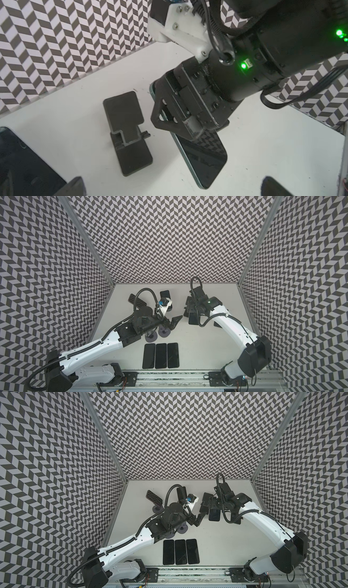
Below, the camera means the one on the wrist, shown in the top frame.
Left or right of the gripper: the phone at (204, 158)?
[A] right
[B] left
A
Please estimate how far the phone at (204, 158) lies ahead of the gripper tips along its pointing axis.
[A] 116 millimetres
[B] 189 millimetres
A
